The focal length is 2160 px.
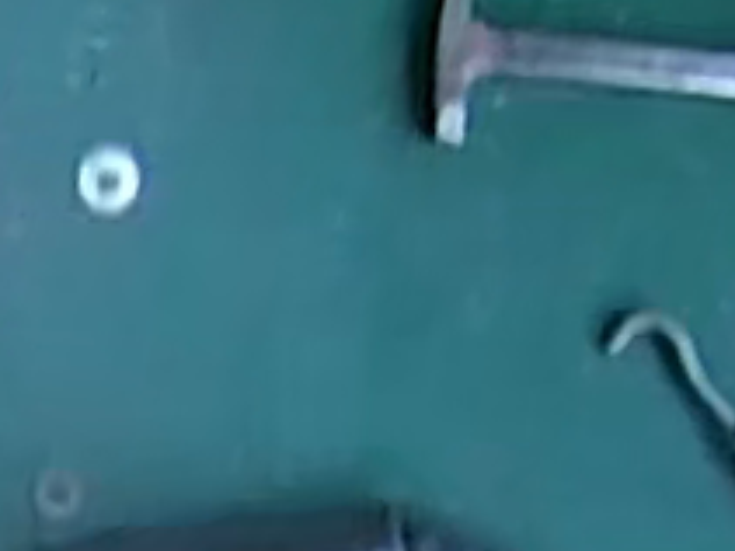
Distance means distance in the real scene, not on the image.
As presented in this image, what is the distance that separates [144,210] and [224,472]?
13.9 cm

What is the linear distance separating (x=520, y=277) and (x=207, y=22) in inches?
7.99

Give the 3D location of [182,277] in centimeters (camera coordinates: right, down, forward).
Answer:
(-9.3, 0.1, 109.2)

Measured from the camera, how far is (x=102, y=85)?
1.088 metres

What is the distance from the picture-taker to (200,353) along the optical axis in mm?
1097

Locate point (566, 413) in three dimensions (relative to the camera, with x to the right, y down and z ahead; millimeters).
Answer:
(101, 70, 1096)

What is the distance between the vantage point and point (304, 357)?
3.607 ft

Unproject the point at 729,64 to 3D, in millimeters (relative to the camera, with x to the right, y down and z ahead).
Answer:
(181, -105, 1077)

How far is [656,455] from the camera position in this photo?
109.4cm

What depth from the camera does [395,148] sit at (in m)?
1.085

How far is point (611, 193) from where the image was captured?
1080mm

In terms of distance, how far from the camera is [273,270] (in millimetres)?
1093

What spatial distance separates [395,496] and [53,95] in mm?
265

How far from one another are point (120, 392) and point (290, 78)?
0.180 m

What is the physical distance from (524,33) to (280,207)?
0.494 feet

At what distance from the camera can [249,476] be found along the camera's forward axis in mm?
1102

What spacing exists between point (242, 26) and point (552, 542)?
1.002ft

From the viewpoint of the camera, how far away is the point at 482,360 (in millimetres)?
1097
